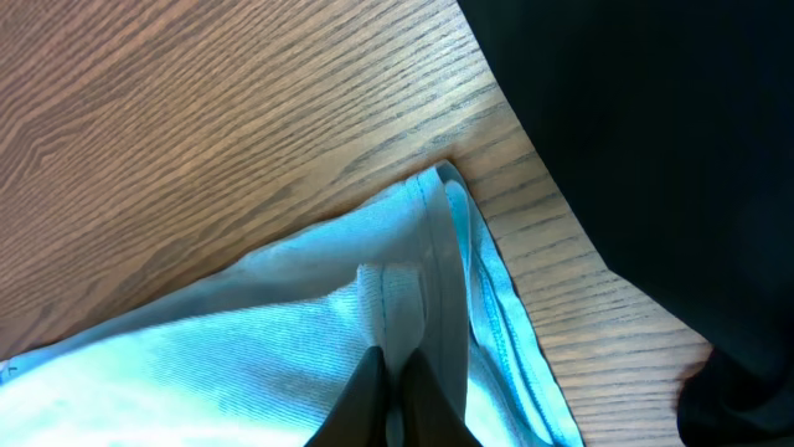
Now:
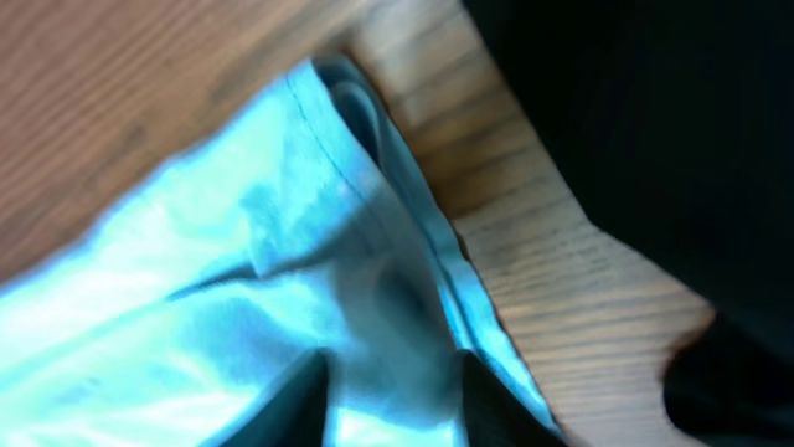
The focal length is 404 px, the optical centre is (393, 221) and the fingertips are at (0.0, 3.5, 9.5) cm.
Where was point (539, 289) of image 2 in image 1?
[571, 322]
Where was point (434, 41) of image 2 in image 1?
[503, 146]
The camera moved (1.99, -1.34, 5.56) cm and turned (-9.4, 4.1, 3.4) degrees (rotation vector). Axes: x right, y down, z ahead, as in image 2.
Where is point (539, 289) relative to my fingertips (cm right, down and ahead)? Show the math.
Match in image 1: (571, 322)
Lens distortion: small
Without the rotation = (571, 322) rotated by (9.4, -4.1, -3.4) degrees = (537, 243)
Shift in y = 243 - 289 = -46 px
Pixels from centre = 243 - 221 = 22 px
Depth = (focal length * move down - pixels from centre * move ahead) / shift = (404 * (-1.34) - 22 * 5.56) / (-46) = (-541.36 - 122.32) / (-46) = -663.68 / (-46) = 14.4 cm
Right of the camera = (x - centre x) * depth / focal length = (539 - 393) * 14.4 / 404 = 5.2 cm
Down from the camera = (y - centre y) * depth / focal length = (289 - 221) * 14.4 / 404 = 2.4 cm
Offset = (right, down, depth) - fingertips = (5.2, 2.4, 14.4) - (0.0, 3.5, 9.5) = (5.2, -1.1, 4.9) cm
Would the fingertips close on that exact spot? no
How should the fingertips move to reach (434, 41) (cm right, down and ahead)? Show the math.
Match in image 1: (503, 146)
Lens distortion: small
Without the rotation = (503, 146) rotated by (9.4, -4.1, -3.4) degrees = (470, 71)
Shift in x = 470 - 434 = 36 px
Pixels from centre = 470 - 393 = 77 px
Depth = (focal length * move right - pixels from centre * move ahead) / shift = (404 * 1.99 - 77 * 5.56) / 36 = (803.96 - 428.12) / 36 = 375.84 / 36 = 10.4 cm
Right of the camera = (x - centre x) * depth / focal length = (434 - 393) * 10.4 / 404 = 1.1 cm
Down from the camera = (y - centre y) * depth / focal length = (41 - 221) * 10.4 / 404 = -4.6 cm
Offset = (right, down, depth) - fingertips = (1.1, -4.6, 10.4) - (0.0, 3.5, 9.5) = (1.1, -8.1, 0.9) cm
Would the fingertips close on that exact spot? no
